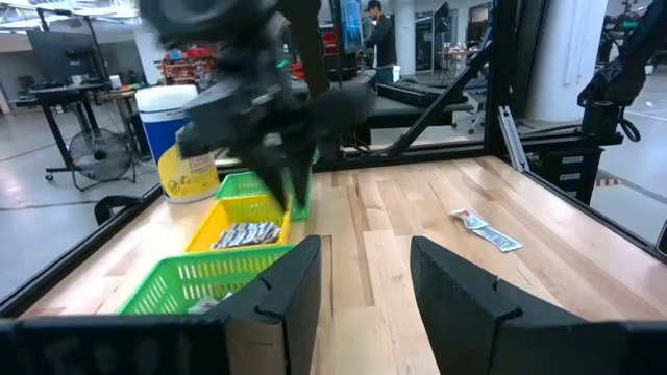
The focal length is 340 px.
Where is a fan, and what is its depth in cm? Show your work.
Location: (100, 155)
Edges: (72, 163), (129, 152)
Apparent size = √((129 − 72)² + (163 − 152)²) = 58 px
Real size ≈ 54.6 cm
Depth = focal length × real size / apparent size = 340 × 54.6 / 58 = 320.1 cm
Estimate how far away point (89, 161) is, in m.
3.334
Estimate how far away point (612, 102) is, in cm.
77.4
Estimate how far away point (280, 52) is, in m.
0.287
